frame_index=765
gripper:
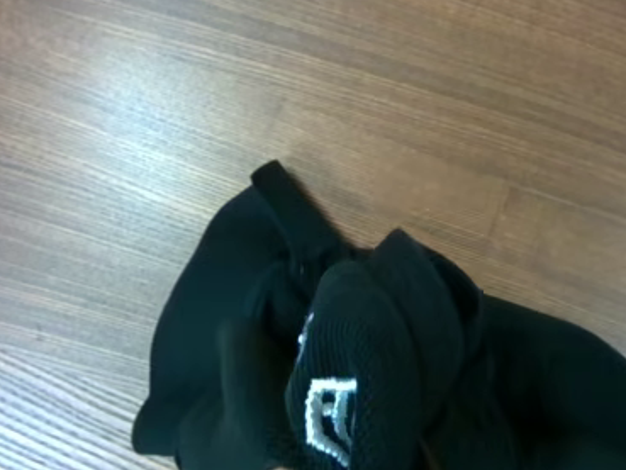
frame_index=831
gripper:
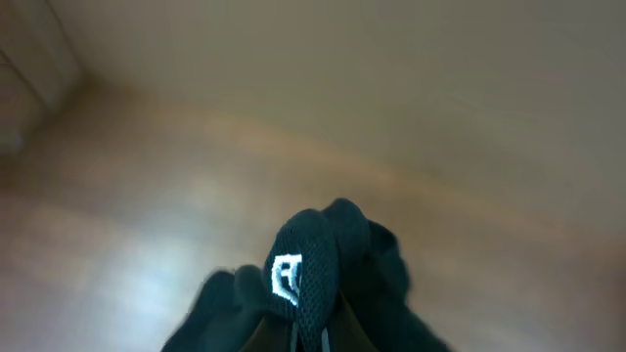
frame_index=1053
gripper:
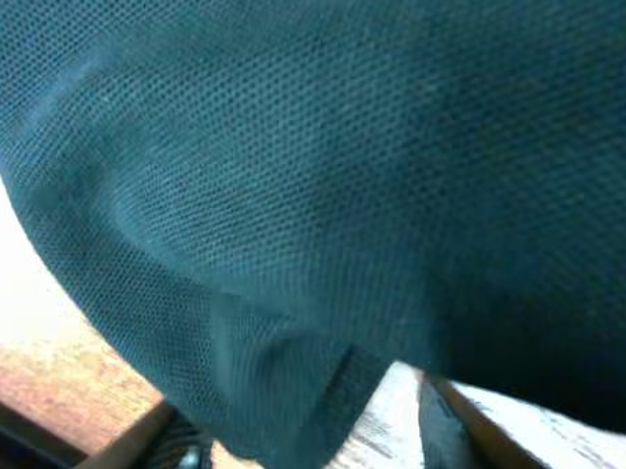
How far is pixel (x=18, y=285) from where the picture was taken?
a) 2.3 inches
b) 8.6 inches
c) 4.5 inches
c
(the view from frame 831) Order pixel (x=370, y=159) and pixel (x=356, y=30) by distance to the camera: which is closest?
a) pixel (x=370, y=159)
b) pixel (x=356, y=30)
b
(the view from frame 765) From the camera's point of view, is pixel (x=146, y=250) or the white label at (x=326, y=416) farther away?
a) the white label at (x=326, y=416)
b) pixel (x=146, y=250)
b
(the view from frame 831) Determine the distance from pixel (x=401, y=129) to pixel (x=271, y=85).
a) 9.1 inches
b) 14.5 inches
a
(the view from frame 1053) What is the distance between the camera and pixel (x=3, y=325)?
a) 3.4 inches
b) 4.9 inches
b
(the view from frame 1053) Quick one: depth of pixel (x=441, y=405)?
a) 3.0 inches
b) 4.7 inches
a
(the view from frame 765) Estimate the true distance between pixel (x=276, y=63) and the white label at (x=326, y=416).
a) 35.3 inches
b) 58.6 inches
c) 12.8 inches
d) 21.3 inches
c
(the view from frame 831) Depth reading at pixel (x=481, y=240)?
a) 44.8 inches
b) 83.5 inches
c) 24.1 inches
c
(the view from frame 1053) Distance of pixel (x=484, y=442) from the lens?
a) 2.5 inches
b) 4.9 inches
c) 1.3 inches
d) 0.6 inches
a
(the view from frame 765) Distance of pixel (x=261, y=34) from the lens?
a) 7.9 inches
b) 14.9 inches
b
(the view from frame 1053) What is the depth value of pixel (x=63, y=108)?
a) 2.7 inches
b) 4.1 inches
a
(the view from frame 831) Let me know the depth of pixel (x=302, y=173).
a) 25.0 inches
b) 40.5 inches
a
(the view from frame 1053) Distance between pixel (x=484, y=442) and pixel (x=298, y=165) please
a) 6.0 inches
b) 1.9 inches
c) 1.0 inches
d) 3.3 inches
b
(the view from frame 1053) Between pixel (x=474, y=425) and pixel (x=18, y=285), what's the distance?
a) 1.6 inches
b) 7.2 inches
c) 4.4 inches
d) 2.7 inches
c
